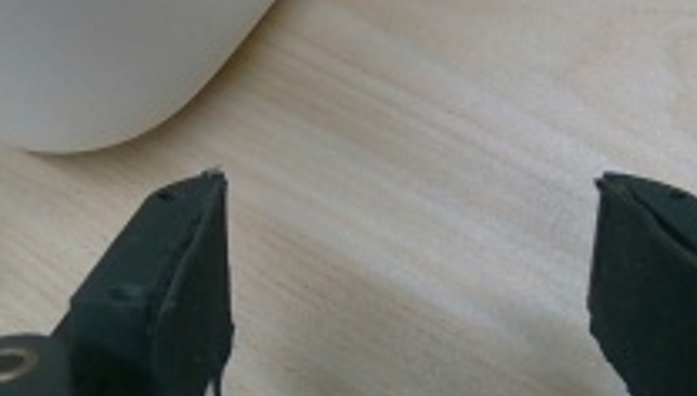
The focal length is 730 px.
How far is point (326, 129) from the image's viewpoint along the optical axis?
0.142 m

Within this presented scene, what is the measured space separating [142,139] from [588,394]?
0.313 feet

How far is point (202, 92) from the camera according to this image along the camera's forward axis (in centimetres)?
15.0

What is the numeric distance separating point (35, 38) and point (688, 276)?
0.311 ft

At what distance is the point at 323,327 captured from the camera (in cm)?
12.6

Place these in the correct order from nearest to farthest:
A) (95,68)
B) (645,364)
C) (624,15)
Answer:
(645,364)
(95,68)
(624,15)

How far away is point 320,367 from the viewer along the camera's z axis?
0.123m

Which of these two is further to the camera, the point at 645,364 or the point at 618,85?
the point at 618,85

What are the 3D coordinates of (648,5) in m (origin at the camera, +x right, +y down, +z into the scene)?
(0.060, -0.039, 0.144)

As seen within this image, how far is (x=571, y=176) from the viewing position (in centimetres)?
13.1

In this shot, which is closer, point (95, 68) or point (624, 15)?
point (95, 68)

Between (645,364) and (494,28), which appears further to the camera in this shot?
(494,28)

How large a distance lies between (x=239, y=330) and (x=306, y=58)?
57 mm

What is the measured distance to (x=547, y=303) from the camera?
12.2 cm

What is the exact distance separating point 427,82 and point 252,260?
4.9 cm

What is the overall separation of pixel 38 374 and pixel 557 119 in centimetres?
10.3

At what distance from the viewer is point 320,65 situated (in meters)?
0.149

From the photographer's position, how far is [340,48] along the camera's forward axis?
150mm

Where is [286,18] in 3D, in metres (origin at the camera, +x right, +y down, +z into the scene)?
(-0.013, -0.038, 0.155)

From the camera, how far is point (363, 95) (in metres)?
0.144

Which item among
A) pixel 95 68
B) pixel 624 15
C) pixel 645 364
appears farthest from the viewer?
pixel 624 15

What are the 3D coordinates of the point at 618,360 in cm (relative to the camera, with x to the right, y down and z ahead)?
(3.4, 2.0, 9.1)

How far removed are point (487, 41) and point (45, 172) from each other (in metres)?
0.093
